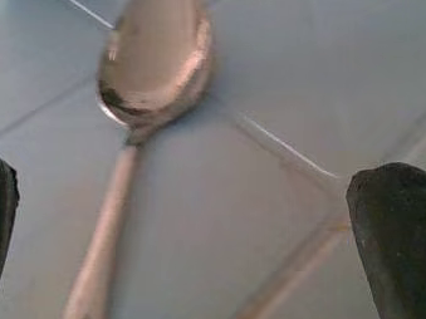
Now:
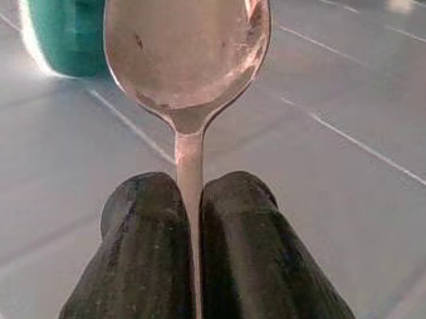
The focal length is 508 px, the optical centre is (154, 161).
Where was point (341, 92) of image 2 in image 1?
out of view
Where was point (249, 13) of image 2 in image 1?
moved
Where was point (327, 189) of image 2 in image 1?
[320, 28]
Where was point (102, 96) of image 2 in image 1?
out of view
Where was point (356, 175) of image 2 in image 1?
[361, 4]
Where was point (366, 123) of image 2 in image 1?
out of view
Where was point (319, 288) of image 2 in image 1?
on the gripper
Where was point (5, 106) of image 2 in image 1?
out of view
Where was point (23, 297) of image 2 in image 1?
out of view
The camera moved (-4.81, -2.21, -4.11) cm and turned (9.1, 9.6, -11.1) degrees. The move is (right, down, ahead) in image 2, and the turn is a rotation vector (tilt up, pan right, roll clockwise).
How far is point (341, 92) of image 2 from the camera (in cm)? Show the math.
Match in image 1: out of view, so can't triangulate
Depth by eye ~ 33.8 cm
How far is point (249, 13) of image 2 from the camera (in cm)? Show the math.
Match in image 1: it moved, so can't triangulate
Depth by eye ~ 12.5 cm
